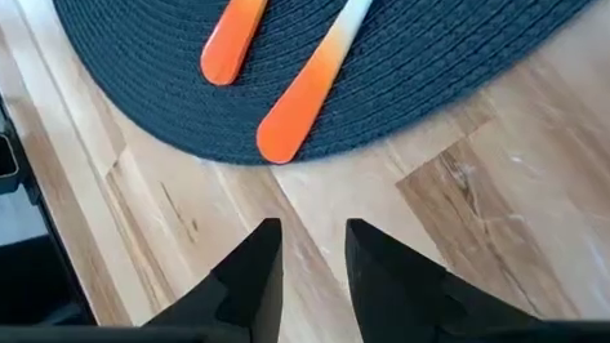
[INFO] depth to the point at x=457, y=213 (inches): 5.7
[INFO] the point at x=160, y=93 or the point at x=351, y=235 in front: point at x=351, y=235
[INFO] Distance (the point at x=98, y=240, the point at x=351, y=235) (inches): 10.0
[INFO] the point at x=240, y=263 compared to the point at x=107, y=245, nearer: point at x=240, y=263
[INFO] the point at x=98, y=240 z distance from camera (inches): 11.5
